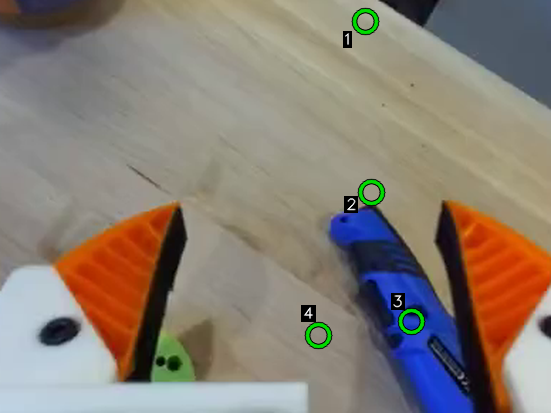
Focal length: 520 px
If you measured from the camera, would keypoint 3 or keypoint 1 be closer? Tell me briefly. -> Keypoint 3 and keypoint 1 differ in depth, and the closer of them is keypoint 3.
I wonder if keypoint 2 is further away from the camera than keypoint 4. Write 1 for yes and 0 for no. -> 1
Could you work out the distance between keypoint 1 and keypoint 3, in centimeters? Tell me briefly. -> The direct distance between keypoint 1 and keypoint 3 works out to 31.6cm.
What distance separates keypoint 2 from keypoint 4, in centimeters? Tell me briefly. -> Taking depth into account, keypoint 2 and keypoint 4 are 13.2cm apart.
